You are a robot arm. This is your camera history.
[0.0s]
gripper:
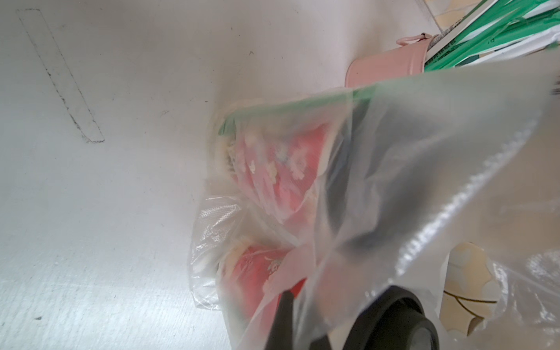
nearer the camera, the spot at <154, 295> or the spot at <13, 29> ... spot at <13, 29>
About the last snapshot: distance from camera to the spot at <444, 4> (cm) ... 49
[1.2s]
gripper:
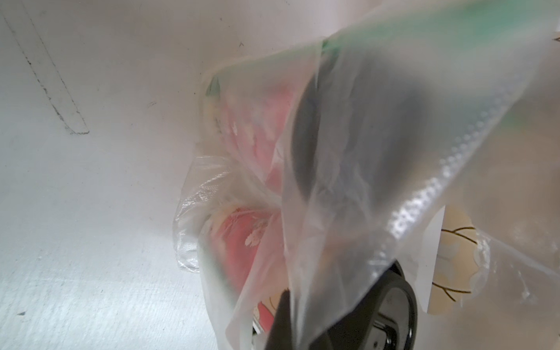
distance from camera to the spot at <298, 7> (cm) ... 31
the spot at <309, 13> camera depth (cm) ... 32
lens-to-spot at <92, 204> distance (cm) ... 21
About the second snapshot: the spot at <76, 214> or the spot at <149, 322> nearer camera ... spot at <76, 214>
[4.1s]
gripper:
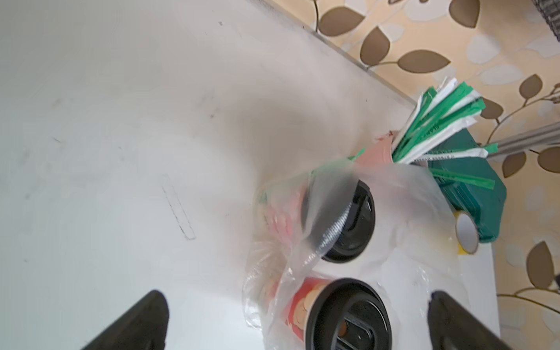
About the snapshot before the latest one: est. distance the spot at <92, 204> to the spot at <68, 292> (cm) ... 6
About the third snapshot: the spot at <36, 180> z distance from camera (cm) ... 31
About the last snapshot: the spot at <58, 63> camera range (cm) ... 34
